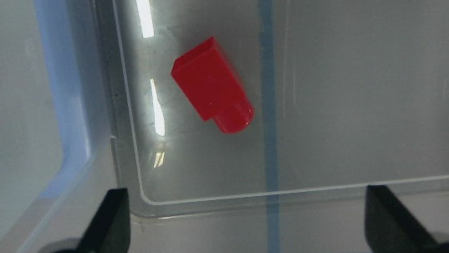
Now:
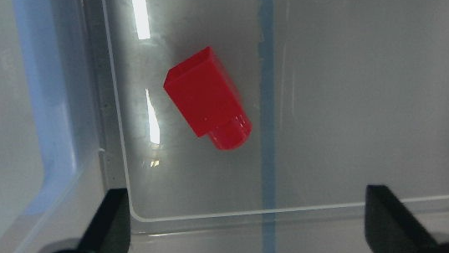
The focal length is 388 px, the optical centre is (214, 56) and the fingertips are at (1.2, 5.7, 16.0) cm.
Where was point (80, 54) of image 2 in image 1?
[92, 46]
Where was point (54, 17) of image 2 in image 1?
[69, 11]
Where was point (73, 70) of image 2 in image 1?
[86, 61]
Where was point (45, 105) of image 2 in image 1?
[62, 92]
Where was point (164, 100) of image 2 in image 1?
[171, 88]
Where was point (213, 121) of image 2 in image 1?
[218, 106]
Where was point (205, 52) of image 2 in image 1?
[209, 41]
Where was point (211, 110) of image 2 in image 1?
[216, 95]
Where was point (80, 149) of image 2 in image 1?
[94, 135]
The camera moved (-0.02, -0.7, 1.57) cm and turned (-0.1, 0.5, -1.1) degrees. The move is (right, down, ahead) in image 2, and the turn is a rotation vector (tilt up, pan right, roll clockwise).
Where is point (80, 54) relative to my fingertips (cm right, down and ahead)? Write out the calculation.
In image 1: (92, 46)
Lens distortion: small
With the camera's turn undone = (92, 46) rotated by (0.1, -0.5, 1.1) degrees = (88, 43)
Shift in y = 43 - 54 = -11 px
Pixels from centre = 43 - 56 = -13 px
Depth = (focal length · move down - pixels from centre · move ahead) / shift = (388 · (-0.7) - (-13) · 1.57) / (-11) = (-271.6 - (-20.41)) / (-11) = -251.19 / (-11) = 22.8 cm
Right of the camera = (x - centre x) · depth / focal length = (80 - 214) · 22.8 / 388 = -7.9 cm
Down from the camera = (y - centre y) · depth / focal length = (54 - 56) · 22.8 / 388 = -0.1 cm
From the fingertips = (right, down, depth) - fingertips = (-7.9, -0.1, 22.8) - (1.2, 5.7, 16.0) = (-9.1, -5.8, 6.8) cm
Would closing now pinch that exact spot? no
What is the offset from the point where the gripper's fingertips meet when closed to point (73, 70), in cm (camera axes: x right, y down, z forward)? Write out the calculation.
In image 1: (86, 61)
Lens distortion: small
With the camera's turn undone = (86, 61) rotated by (0.1, -0.5, 1.1) degrees = (82, 58)
Shift in y = 58 - 70 = -12 px
Pixels from centre = 58 - 56 = 2 px
Depth = (focal length · move down - pixels from centre · move ahead) / shift = (388 · (-0.7) - 2 · 1.57) / (-12) = (-271.6 - 3.14) / (-12) = -274.74 / (-12) = 22.9 cm
Right of the camera = (x - centre x) · depth / focal length = (73 - 214) · 22.9 / 388 = -8.3 cm
Down from the camera = (y - centre y) · depth / focal length = (70 - 56) · 22.9 / 388 = 0.8 cm
From the fingertips = (right, down, depth) - fingertips = (-8.3, 0.8, 22.9) - (1.2, 5.7, 16.0) = (-9.5, -4.9, 6.9) cm
Would closing now pinch that exact spot? no
